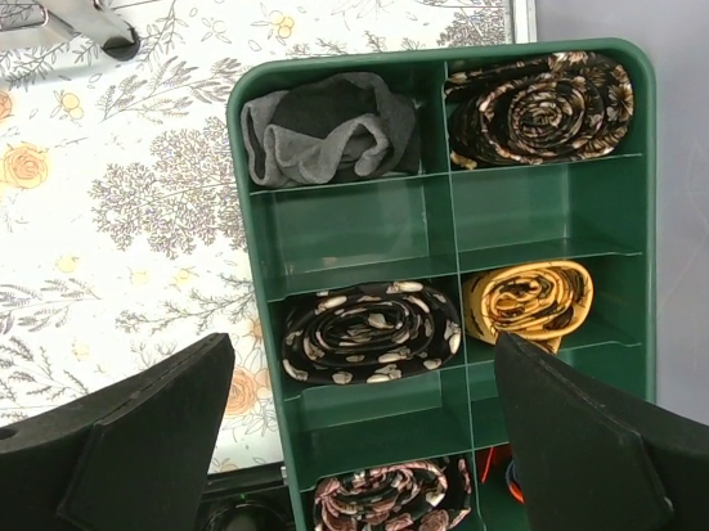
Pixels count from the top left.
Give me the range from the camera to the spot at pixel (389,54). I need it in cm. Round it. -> 26 cm
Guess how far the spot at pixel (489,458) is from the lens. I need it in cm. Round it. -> 35 cm
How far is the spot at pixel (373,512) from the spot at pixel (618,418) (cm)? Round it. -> 30 cm
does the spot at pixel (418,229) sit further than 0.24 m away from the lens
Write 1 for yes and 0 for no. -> 1
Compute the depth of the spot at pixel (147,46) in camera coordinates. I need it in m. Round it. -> 0.33 m
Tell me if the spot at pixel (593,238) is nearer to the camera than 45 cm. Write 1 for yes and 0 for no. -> 1
